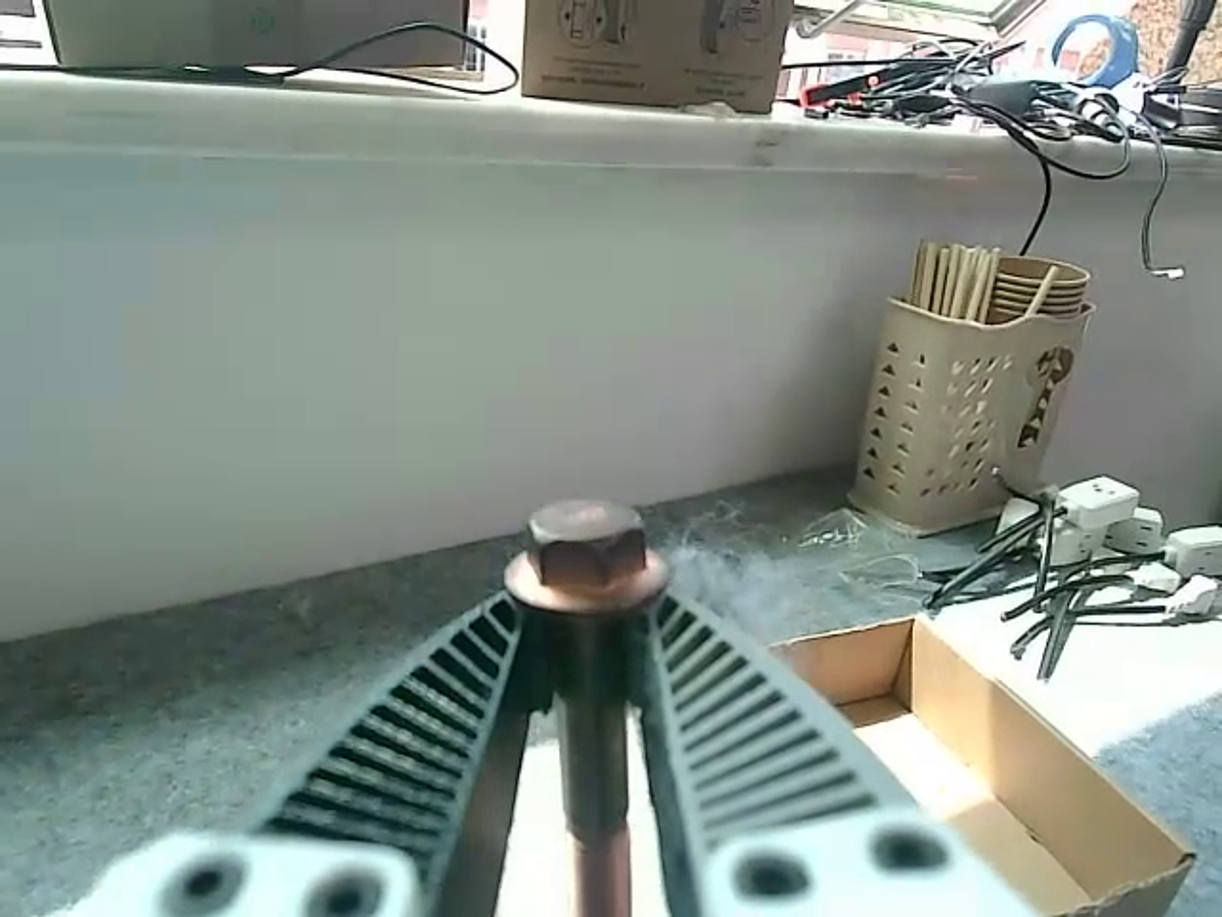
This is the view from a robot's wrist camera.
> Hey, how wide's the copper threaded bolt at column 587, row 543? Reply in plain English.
Measured across, the copper threaded bolt at column 587, row 543 comes to 1.5 cm.
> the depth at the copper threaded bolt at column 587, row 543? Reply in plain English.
The depth of the copper threaded bolt at column 587, row 543 is 10.6 cm.
